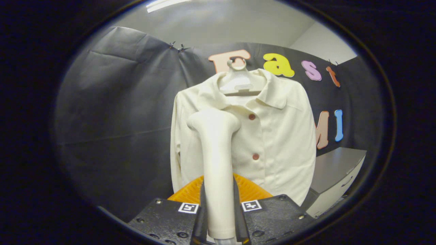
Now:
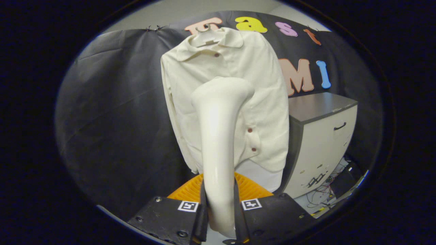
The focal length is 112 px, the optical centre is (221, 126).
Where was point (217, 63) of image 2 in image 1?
[250, 129]
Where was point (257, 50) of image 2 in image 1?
[299, 115]
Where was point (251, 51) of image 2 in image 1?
[294, 116]
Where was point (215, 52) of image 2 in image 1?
[251, 112]
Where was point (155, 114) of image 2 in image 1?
[154, 161]
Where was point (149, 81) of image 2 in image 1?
[155, 117]
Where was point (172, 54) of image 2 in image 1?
[192, 96]
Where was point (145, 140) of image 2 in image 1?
[137, 186]
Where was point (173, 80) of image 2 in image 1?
[185, 139]
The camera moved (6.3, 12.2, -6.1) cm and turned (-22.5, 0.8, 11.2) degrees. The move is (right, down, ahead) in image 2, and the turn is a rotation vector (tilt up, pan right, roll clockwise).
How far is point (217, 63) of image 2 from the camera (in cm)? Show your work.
In image 1: (250, 129)
Lens distortion: too large to triangulate
Depth by eye ≈ 28.4 cm
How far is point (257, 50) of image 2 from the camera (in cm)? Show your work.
In image 1: (299, 115)
Lens distortion: too large to triangulate
Depth by eye ≈ 25.7 cm
